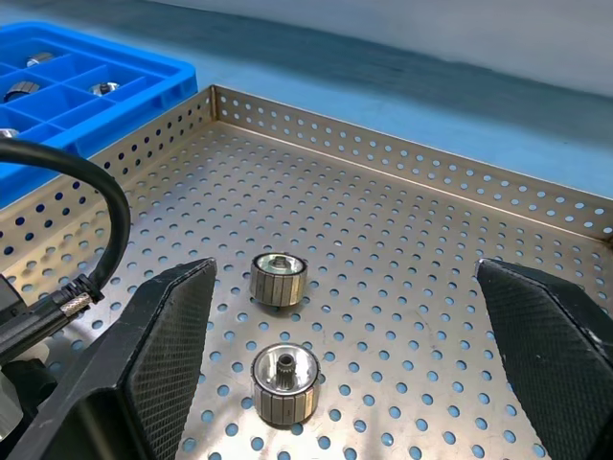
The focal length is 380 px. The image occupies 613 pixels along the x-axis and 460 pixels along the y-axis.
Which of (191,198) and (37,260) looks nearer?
(37,260)

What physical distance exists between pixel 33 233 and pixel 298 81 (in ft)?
1.14

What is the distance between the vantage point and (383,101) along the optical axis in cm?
46.1

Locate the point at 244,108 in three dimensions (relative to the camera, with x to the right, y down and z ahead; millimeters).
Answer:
(-57, -126, 393)

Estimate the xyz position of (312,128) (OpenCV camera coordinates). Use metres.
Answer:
(0.013, -0.099, 0.371)

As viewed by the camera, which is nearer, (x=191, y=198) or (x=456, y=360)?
(x=456, y=360)

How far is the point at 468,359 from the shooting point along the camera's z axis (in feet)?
0.75

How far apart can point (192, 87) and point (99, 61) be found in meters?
0.13

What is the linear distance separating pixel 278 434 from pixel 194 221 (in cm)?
16.8

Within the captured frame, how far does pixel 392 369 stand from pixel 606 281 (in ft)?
0.64

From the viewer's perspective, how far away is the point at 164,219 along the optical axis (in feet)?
0.97

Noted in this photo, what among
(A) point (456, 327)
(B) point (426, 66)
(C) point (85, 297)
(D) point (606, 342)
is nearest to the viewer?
(D) point (606, 342)

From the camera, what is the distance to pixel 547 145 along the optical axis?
41.6 cm

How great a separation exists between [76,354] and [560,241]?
36.2 centimetres

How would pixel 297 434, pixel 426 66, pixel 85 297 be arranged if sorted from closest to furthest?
pixel 85 297
pixel 297 434
pixel 426 66

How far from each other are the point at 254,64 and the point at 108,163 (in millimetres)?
286

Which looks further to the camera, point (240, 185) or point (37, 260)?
point (240, 185)

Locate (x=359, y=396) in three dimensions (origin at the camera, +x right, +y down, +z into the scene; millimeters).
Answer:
(33, 92, 208)

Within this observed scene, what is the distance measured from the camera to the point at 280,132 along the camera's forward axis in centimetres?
38.6

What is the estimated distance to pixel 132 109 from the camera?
0.31 meters

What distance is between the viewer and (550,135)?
1.407ft

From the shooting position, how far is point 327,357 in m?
0.22

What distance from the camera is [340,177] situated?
0.35 meters
